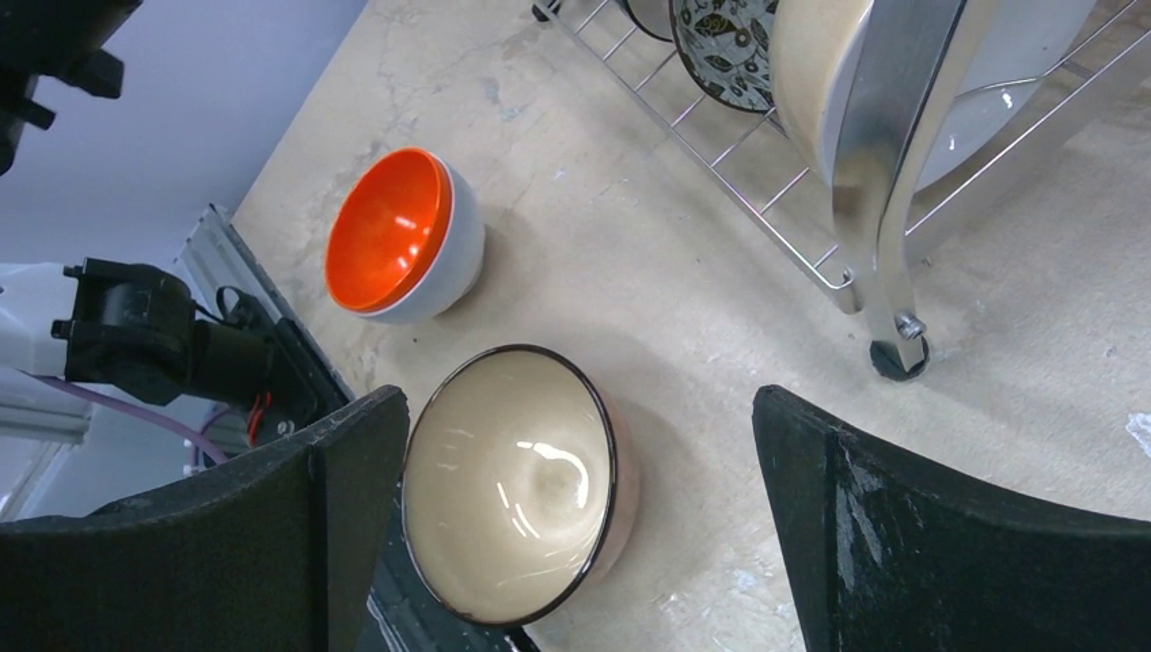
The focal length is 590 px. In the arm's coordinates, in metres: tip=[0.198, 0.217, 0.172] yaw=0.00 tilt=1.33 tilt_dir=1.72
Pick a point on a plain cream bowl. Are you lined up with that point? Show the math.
Plain cream bowl: pixel (521, 465)
Spot straight below the gripper: (769, 479)
Gap right in the picture ≈ -0.141 m
Gap up in the picture ≈ 0.020 m
Picture right, in the arm's axes = (cos(yaw), sin(yaw)) = (cos(0.00), sin(0.00)) = (1.000, 0.000)
Picture up, in the arm's axes = (-sin(yaw), cos(yaw)) = (0.000, 1.000)
Move = gap right × picture right + gap up × picture up = -0.141 × (1.000, 0.000) + 0.020 × (0.000, 1.000) = (-0.141, 0.020) m
New position = tip + move = (0.198, 0.217) + (-0.141, 0.020) = (0.057, 0.237) m
Length of the move = √((-0.141)² + 0.020²) = 0.142 m
Lined up (within 0.02 m)? 0.142 ≥ 0.02, so no
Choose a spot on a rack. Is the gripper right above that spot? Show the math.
Rack: pixel (881, 238)
Spot straight below the gripper: (769, 479)
Gap right in the picture ≈ 0.073 m
Gap up in the picture ≈ 0.038 m
Picture right, in the arm's axes = (cos(yaw), sin(yaw)) = (cos(0.00), sin(0.00)) = (1.000, 0.000)
Picture up, in the arm's axes = (-sin(yaw), cos(yaw)) = (0.000, 1.000)
Move = gap right × picture right + gap up × picture up = 0.073 × (1.000, 0.000) + 0.038 × (0.000, 1.000) = (0.073, 0.038) m
New position = tip + move = (0.198, 0.217) + (0.073, 0.038) = (0.271, 0.255) m
Length of the move = √(0.073² + 0.038²) = 0.082 m
Lined up (within 0.02 m)? 0.082 ≥ 0.02, so no
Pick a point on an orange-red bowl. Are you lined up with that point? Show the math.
Orange-red bowl: pixel (390, 227)
Spot straight below the gripper: (769, 479)
Gap right in the picture ≈ -0.224 m
Gap up in the picture ≈ 0.183 m
Picture right, in the arm's axes = (cos(yaw), sin(yaw)) = (cos(0.00), sin(0.00)) = (1.000, 0.000)
Picture up, in the arm's axes = (-sin(yaw), cos(yaw)) = (0.000, 1.000)
Move = gap right × picture right + gap up × picture up = -0.224 × (1.000, 0.000) + 0.183 × (0.000, 1.000) = (-0.224, 0.183) m
New position = tip + move = (0.198, 0.217) + (-0.224, 0.183) = (-0.026, 0.400) m
Length of the move = √((-0.224)² + 0.183²) = 0.289 m
Lined up (within 0.02 m)? 0.289 ≥ 0.02, so no
